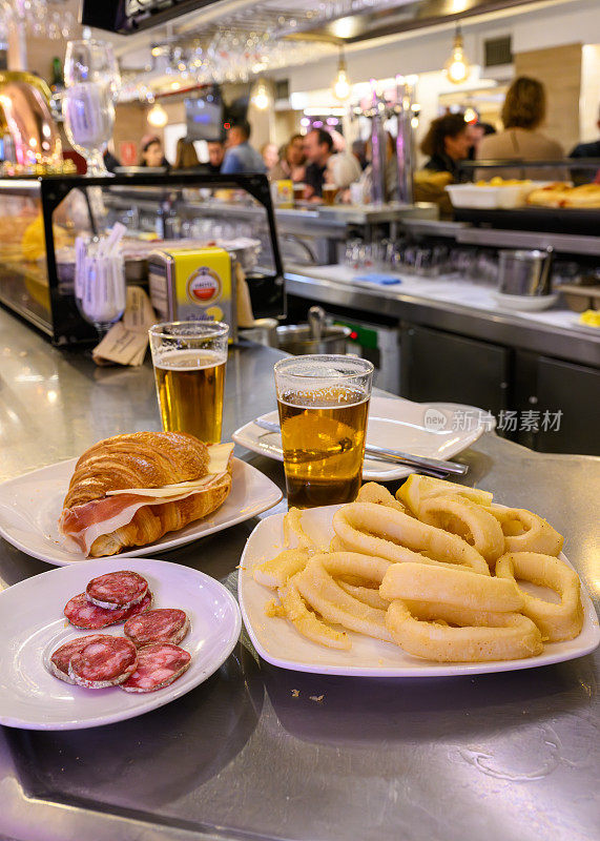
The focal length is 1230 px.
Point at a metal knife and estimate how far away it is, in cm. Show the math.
Position in the image: (389, 455)
Edges: (252, 422), (467, 470)
Span in the image = sqrt((467 - 252)^2 + (470 - 422)^2) = 220 px
Real span ≈ 17.6 cm
Depth = focal length * real span / span in the image = 1230 * 17.6 / 220 = 98.4 cm
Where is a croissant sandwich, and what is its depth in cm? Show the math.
Position in the image: (141, 489)
Edges: (59, 522), (231, 451)
Span in the image = sqrt((231 - 59)^2 + (522 - 451)^2) = 186 px
Real span ≈ 13.1 cm
Depth = focal length * real span / span in the image = 1230 * 13.1 / 186 = 86.6 cm
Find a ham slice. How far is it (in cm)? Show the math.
Position in the image: (111, 515)
Edges: (61, 532), (223, 475)
Span in the image = sqrt((223 - 61)^2 + (532 - 475)^2) = 172 px
Real span ≈ 11.7 cm
Depth = focal length * real span / span in the image = 1230 * 11.7 / 172 = 83.7 cm
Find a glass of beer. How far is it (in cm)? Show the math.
Position in the image: (323, 426)
Edges: (321, 505), (325, 355)
Span in the image = sqrt((325 - 321)^2 + (505 - 355)^2) = 150 px
Real span ≈ 10.9 cm
Depth = focal length * real span / span in the image = 1230 * 10.9 / 150 = 89.4 cm
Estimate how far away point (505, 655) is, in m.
0.709
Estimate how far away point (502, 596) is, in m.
0.714
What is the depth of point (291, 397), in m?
0.887
